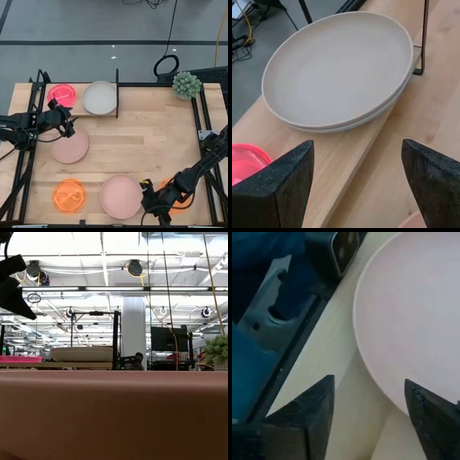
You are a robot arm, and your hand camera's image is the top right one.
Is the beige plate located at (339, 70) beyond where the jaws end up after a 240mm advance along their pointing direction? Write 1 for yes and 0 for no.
0
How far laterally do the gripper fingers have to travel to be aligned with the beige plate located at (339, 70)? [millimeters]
Left 12mm.
